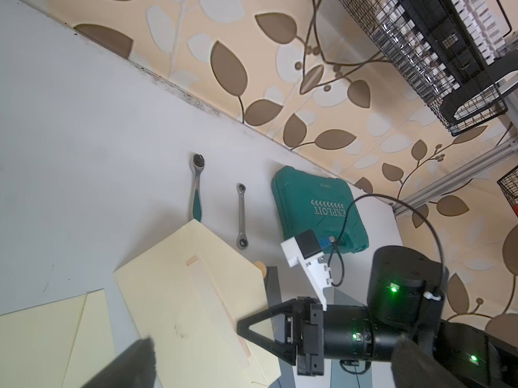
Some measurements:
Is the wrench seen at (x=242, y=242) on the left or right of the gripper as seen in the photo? Left, no doubt.
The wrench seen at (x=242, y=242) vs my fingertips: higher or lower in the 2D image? The wrench seen at (x=242, y=242) is higher in the 2D image.
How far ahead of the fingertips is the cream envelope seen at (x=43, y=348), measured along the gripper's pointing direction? 11.5 centimetres ahead.
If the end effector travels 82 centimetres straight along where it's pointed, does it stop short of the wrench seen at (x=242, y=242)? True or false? False
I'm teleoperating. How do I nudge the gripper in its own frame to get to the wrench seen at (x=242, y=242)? The hand-frame displacement from the fingertips to the wrench seen at (x=242, y=242) is 6.1 centimetres to the left, 17.2 centimetres down and 33.5 centimetres forward.
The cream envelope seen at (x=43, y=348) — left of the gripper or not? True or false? True
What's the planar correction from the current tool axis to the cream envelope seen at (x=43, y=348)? The gripper should go 25.2 centimetres to the left and 15.6 centimetres down.
